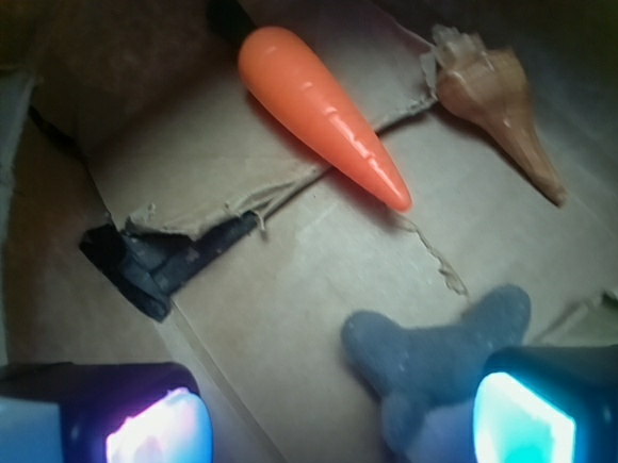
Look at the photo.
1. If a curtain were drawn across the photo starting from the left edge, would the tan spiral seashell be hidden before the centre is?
no
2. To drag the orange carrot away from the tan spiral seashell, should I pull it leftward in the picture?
yes
